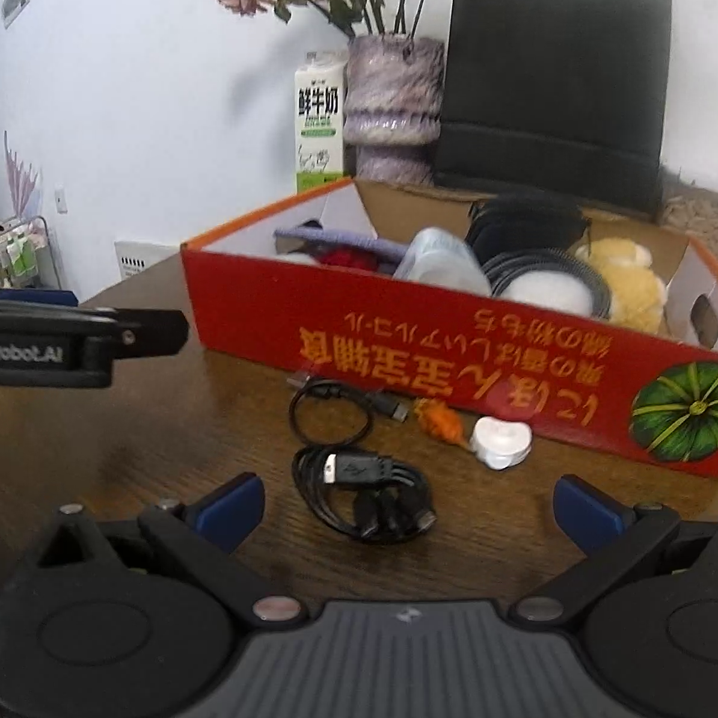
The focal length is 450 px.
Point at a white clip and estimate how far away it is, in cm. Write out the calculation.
Pixel: (501, 439)
Edges: (468, 439), (530, 451)
Span in pixels = √((530 - 468)² + (451 - 439)²) = 63 px
Real span ≈ 2.9 cm
Depth = focal length × real span / span in pixels = 450 × 2.9 / 63 = 20.7 cm
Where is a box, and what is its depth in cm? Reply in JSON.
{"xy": [469, 347], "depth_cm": 20.1}
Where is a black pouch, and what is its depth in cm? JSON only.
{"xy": [525, 219], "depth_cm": 25.7}
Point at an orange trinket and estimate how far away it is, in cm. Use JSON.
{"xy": [440, 418], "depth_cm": 21.2}
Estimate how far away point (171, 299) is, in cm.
34.5
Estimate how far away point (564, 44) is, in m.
0.368
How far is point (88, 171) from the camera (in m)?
0.960
